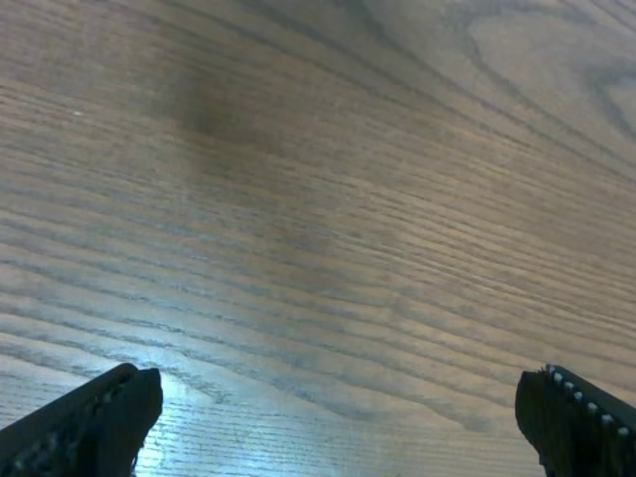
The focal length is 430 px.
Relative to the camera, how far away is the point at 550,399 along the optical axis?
85 millimetres

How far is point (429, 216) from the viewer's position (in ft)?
0.861

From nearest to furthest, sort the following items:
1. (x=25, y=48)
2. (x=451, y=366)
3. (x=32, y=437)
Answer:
(x=32, y=437)
(x=25, y=48)
(x=451, y=366)

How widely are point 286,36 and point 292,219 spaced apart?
101 mm

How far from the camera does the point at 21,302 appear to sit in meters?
0.219

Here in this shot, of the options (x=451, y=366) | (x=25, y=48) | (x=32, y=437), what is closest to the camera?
(x=32, y=437)

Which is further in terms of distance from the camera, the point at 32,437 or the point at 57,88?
the point at 57,88

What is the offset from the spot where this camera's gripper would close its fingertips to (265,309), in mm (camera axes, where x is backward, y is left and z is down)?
(-150, 34, 6)

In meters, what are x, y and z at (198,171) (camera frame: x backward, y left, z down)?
(-0.233, 0.063, -0.036)

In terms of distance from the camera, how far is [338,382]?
0.256 meters

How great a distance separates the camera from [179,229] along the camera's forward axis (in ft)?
0.763

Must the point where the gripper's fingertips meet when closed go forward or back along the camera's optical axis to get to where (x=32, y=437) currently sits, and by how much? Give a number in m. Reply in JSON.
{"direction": "back", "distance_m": 0.030}

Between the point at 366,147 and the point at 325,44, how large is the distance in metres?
0.062

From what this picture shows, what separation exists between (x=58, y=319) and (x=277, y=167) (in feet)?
0.446

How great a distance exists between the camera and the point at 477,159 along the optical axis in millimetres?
268

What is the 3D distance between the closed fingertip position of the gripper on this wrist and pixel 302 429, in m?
0.177

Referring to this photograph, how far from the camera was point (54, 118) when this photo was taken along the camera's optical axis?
218 mm

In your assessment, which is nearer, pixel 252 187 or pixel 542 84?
pixel 252 187

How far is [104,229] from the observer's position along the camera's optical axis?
8.86 inches

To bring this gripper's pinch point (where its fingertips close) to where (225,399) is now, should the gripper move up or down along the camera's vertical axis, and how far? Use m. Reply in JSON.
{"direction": "down", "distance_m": 0.056}

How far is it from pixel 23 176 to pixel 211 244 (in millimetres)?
94

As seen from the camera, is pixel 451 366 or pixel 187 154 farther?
pixel 451 366

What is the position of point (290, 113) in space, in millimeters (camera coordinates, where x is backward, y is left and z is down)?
(-241, 15, -70)

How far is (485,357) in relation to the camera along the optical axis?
0.277 m

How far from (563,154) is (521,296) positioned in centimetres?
10.0

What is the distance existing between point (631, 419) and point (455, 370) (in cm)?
21.7

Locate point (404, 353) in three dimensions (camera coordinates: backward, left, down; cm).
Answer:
(-26.4, -5.4, 7.1)
